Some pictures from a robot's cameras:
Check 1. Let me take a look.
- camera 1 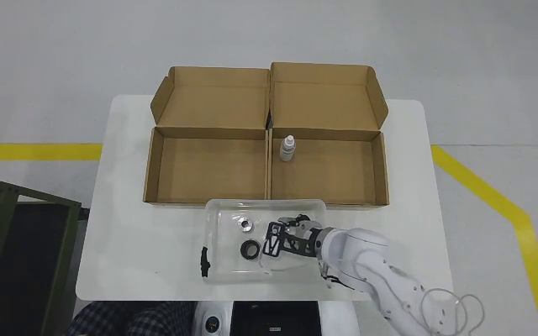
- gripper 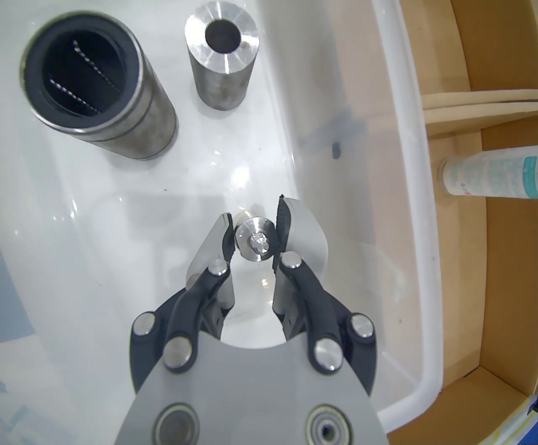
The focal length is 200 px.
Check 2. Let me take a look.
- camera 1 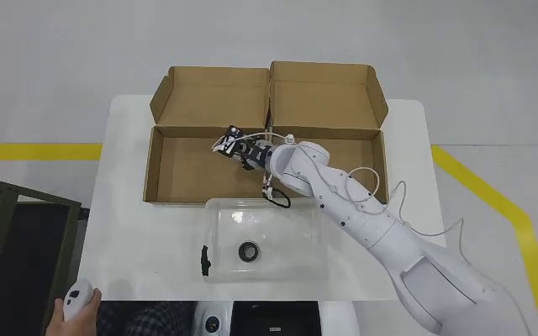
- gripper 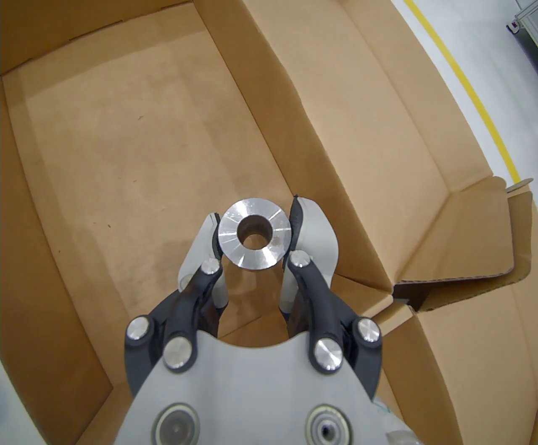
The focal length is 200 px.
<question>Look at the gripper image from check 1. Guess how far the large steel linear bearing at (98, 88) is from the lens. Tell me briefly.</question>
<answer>10.9 cm from the camera.</answer>
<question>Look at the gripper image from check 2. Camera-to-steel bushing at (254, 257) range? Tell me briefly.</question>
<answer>Roughly 10.7 cm from the viewpoint.</answer>
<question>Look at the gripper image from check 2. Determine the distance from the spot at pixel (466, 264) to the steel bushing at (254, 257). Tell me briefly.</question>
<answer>12.4 cm</answer>
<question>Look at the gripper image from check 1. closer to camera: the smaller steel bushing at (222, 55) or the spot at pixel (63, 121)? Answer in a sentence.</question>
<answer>The spot at pixel (63, 121) sits closer.</answer>
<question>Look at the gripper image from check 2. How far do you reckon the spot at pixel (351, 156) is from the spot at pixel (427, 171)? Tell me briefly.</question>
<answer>Best guess: 14.5 cm.</answer>
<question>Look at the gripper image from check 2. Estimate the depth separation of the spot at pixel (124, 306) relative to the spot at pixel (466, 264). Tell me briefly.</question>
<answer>About 5.0 cm further away.</answer>
